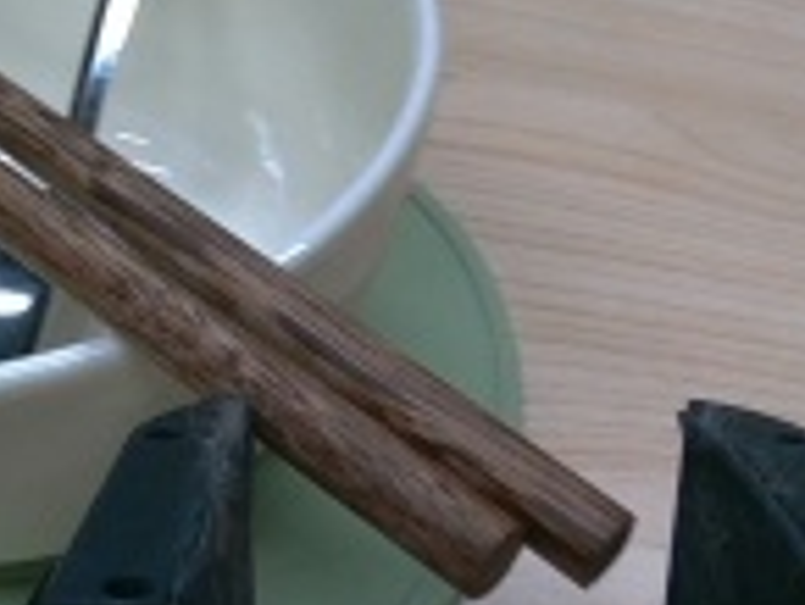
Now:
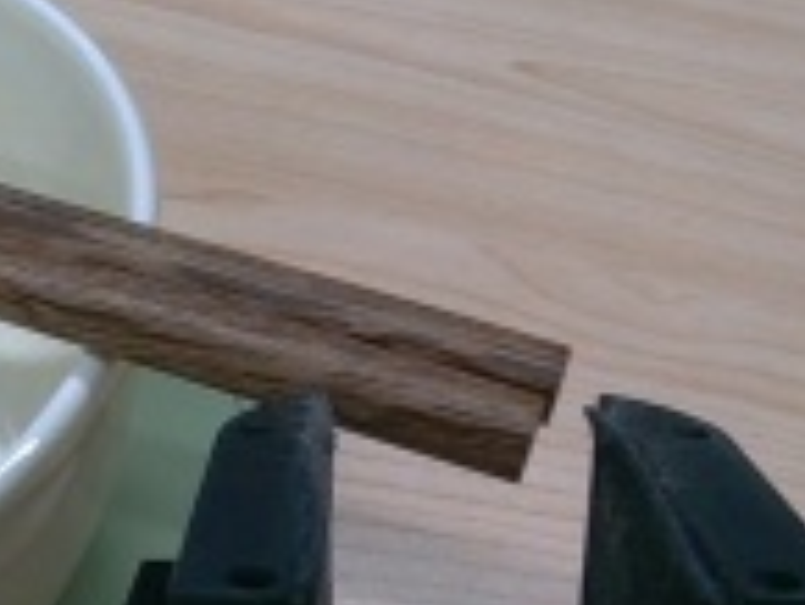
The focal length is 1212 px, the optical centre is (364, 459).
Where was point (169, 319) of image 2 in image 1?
moved
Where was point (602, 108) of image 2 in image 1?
out of view
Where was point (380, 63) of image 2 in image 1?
out of view
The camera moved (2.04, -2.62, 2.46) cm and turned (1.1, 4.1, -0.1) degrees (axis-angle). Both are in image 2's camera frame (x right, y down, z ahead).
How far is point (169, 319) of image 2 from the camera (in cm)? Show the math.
Match in image 1: it moved, so can't triangulate
Depth: about 10.4 cm
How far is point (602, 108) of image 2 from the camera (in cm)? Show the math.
Match in image 1: out of view, so can't triangulate
Depth: about 26.1 cm
